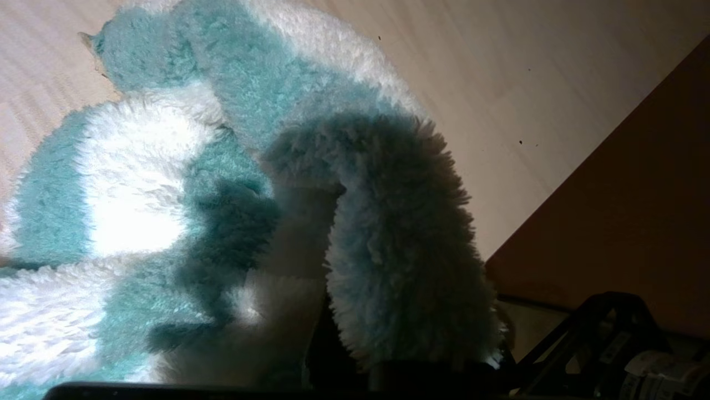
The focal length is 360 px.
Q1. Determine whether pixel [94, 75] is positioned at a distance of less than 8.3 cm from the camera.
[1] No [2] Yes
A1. 1

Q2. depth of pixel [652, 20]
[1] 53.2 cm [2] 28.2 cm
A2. 2

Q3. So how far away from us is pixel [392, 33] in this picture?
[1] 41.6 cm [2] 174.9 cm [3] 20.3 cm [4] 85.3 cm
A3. 3

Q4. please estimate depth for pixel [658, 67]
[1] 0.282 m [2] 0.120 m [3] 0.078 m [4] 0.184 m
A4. 1

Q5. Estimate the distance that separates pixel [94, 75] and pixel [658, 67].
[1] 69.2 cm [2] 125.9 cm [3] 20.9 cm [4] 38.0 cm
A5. 4

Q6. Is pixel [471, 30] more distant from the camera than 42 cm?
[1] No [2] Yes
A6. 1

